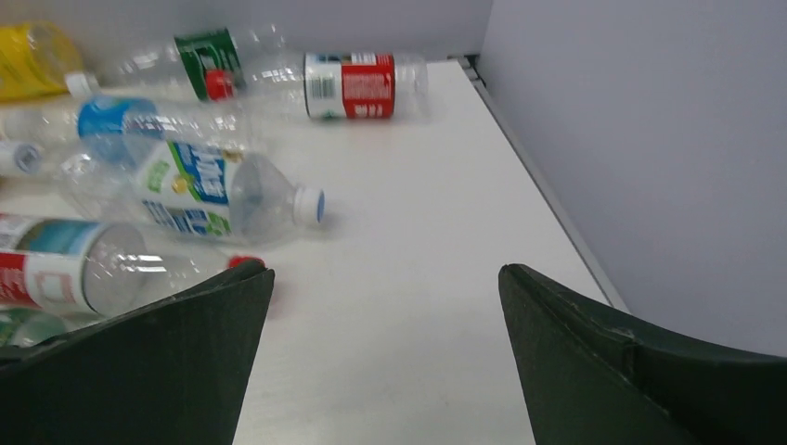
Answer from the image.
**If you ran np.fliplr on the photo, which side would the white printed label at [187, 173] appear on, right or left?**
right

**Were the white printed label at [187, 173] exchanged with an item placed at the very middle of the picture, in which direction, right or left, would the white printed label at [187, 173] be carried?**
right

